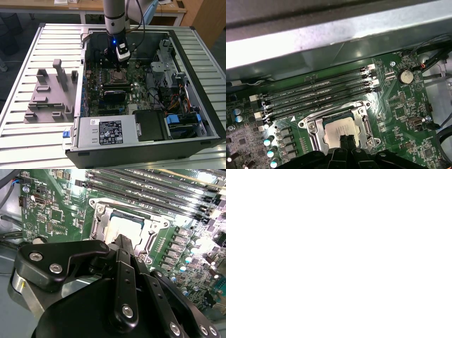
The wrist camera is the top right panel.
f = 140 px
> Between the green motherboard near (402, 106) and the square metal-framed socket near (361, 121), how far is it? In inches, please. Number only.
2.7
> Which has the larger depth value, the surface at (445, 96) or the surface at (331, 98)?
surface at (445, 96)
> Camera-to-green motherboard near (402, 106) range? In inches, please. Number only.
8.2
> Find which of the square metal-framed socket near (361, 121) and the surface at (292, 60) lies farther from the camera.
square metal-framed socket near (361, 121)
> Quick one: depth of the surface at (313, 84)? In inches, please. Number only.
7.3
